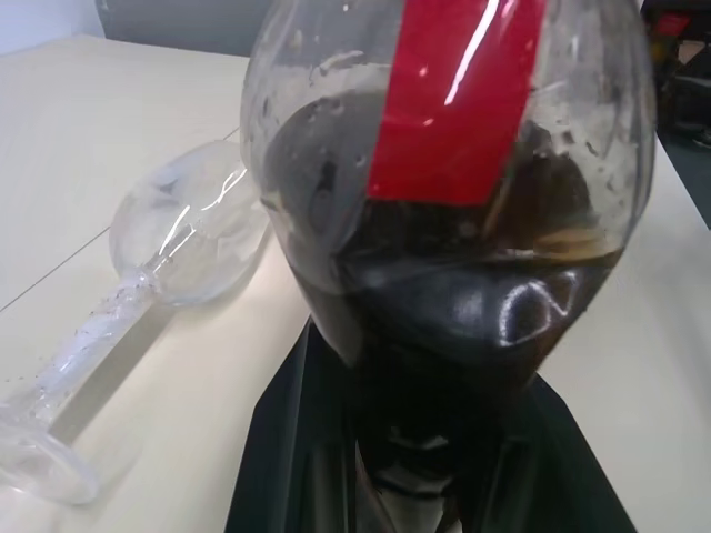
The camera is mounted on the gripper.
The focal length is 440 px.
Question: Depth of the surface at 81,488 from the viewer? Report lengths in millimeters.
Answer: I'd say 160 millimeters.

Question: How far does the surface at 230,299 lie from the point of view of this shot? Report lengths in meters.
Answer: Roughly 0.24 meters from the viewpoint.

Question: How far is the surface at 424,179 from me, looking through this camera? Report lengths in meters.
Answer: It's 0.06 meters away.

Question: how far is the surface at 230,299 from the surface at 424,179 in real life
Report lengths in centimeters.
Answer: It comes to 20 centimeters.

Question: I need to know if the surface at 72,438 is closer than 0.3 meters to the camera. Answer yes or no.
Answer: Yes

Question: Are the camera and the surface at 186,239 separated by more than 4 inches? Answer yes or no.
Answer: Yes

